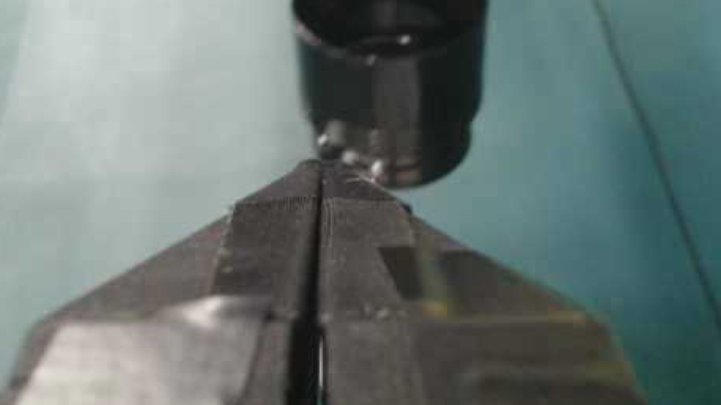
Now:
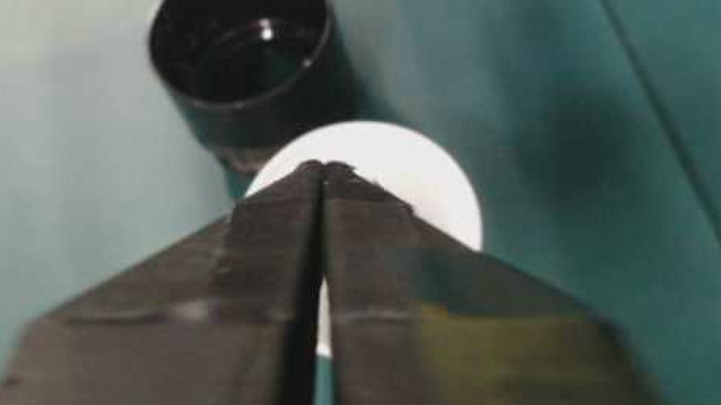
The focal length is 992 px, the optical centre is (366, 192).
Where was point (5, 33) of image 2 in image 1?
[125, 150]
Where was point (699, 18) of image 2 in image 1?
out of view
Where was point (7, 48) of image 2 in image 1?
[124, 162]
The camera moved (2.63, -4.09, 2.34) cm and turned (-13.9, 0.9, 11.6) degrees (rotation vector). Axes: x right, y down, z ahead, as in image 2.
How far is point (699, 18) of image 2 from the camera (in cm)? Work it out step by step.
Same point in image 1: out of view, so can't triangulate
Depth by eye ~ 40.8 cm
